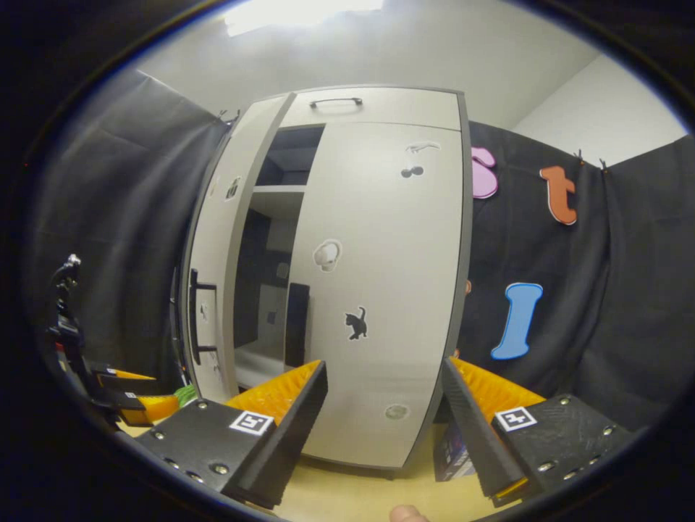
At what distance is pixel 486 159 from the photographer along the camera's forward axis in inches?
24.94

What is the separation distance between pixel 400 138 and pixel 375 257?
24.3 centimetres

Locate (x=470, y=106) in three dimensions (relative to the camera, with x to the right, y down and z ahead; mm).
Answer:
(910, -1432, 1280)

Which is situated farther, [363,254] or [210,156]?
[210,156]

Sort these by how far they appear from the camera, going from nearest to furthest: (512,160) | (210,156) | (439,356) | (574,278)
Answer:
(439,356) < (574,278) < (512,160) < (210,156)

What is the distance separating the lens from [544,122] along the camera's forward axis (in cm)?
91.0

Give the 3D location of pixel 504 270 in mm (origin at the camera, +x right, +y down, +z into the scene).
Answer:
(492, 33, 609)

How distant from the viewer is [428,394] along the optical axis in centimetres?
28.7

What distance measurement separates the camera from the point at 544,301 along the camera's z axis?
1.835ft

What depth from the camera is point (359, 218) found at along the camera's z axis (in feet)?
1.113

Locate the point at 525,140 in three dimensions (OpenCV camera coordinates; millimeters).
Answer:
(677, -560, 600)

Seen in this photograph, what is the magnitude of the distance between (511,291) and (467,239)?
0.476 m

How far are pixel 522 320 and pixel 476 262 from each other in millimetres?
289

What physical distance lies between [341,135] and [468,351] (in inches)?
31.33

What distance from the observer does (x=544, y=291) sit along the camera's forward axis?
55.9cm

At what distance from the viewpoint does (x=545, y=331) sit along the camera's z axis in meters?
0.556

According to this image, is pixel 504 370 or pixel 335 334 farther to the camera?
pixel 504 370

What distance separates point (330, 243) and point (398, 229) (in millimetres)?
102

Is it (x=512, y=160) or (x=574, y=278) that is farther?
(x=512, y=160)

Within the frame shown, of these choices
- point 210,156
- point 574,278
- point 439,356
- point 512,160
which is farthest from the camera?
point 210,156

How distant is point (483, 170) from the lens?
24.98 inches

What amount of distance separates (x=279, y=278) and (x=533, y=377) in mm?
1022

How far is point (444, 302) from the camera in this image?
30.2 centimetres
